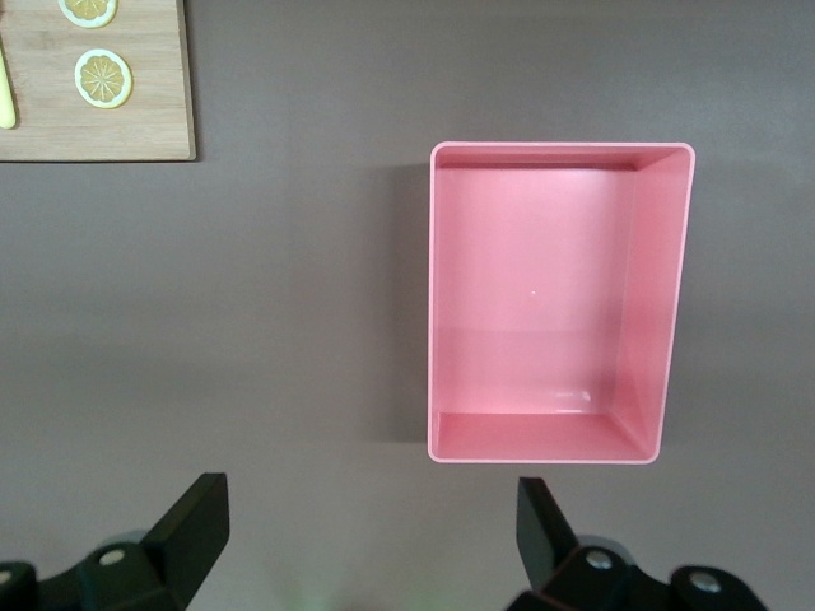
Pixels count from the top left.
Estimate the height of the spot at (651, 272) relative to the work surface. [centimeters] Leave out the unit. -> 5.1
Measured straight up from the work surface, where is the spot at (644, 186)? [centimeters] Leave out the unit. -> 1.9
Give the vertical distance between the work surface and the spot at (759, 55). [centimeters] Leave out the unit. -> 0.0
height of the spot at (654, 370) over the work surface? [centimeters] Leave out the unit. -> 7.9
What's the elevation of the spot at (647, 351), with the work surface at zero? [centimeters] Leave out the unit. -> 6.4
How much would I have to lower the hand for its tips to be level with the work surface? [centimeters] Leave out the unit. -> 42.0
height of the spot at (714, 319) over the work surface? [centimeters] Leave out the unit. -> 0.0
